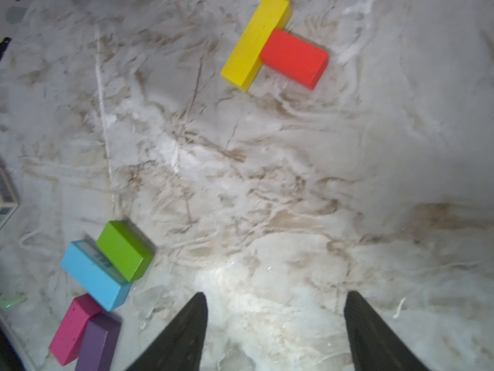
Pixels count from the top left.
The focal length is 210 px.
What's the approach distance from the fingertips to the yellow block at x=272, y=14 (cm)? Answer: 18.8cm.
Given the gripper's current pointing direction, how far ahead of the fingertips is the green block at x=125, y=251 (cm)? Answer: 9.9cm.
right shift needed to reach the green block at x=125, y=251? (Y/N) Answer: N.
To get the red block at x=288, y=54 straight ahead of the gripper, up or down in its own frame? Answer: Up.
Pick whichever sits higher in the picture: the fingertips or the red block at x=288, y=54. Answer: The red block at x=288, y=54.
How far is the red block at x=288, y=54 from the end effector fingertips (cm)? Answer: 19.1cm.
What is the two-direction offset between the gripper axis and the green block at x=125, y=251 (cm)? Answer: 15.8cm left, 6.6cm down.
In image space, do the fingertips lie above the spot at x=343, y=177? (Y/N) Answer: N.
